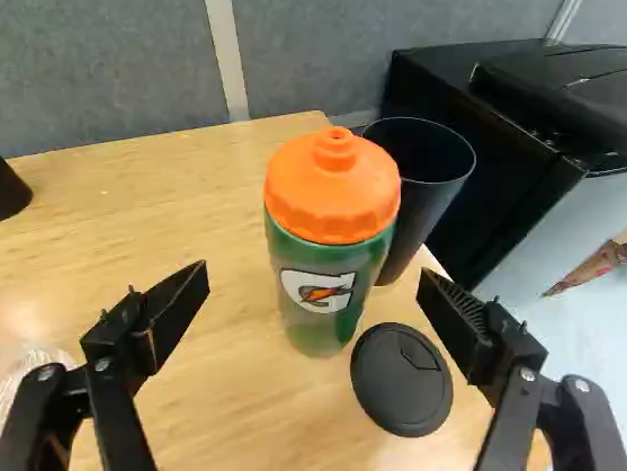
- What gripper opening do I need for the round black table insert at x=402, y=380?
- 4 inches.
- If I drew a straight line from the round black table insert at x=402, y=380 to the wooden table at x=224, y=382, how long would it be?
- 6 inches.
- Tell me how far it is between the black cup at x=428, y=171 and the green bottle at x=319, y=319.
- 7 inches.
